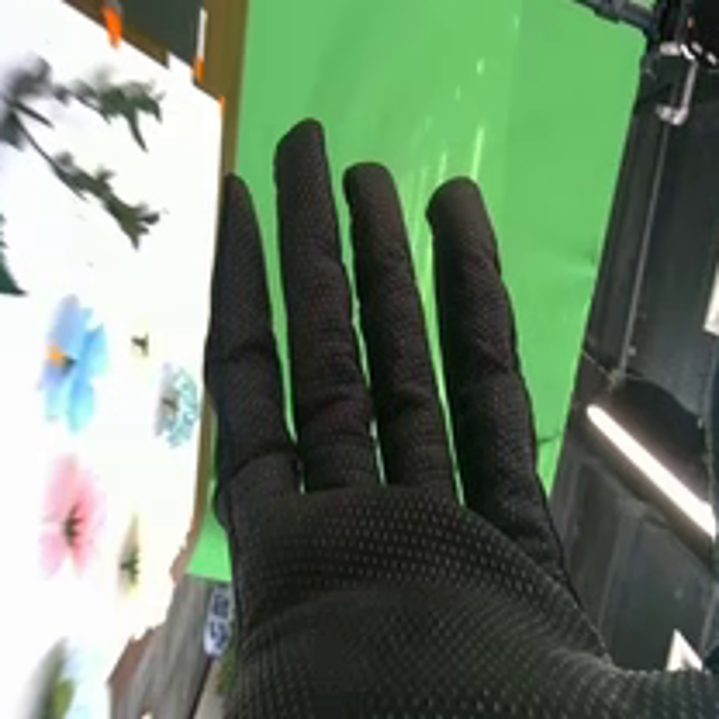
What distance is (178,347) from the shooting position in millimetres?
426

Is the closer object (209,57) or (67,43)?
(67,43)

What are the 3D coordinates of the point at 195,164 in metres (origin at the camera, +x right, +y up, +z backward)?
(-0.172, 0.116, -0.415)

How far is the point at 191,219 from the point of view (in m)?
0.423

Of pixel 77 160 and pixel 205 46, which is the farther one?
pixel 205 46

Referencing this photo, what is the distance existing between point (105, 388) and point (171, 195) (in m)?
0.121

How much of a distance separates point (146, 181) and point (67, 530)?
16.3 cm

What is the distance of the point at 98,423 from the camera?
1.004 ft

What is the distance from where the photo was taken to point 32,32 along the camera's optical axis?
213 mm

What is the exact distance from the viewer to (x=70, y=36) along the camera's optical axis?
0.237 metres

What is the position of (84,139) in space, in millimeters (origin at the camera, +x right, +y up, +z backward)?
(-178, 80, -258)

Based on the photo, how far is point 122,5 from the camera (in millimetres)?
276

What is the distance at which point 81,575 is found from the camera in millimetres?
309

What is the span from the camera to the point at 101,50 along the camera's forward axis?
0.865 feet

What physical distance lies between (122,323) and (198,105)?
0.525ft

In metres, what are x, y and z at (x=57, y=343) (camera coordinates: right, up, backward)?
(-0.194, 0.006, -0.256)

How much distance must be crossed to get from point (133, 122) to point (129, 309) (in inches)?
3.33

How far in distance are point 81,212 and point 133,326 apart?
83 mm

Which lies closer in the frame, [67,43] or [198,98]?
[67,43]

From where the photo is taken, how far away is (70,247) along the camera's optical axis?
10.13 inches

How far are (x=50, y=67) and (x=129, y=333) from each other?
13.6cm
